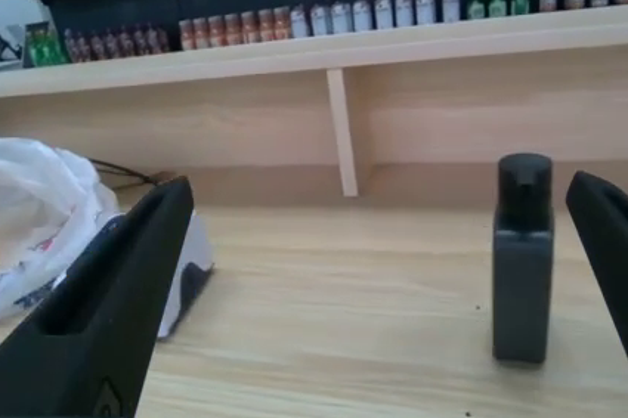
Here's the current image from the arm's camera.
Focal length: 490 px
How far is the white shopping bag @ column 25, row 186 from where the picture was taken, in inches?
23.7 inches
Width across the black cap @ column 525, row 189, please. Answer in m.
0.029 meters
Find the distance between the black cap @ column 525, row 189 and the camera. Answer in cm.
27.9 centimeters
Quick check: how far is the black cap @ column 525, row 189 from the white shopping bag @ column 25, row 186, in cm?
59.8 centimeters
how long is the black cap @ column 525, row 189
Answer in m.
0.044 meters
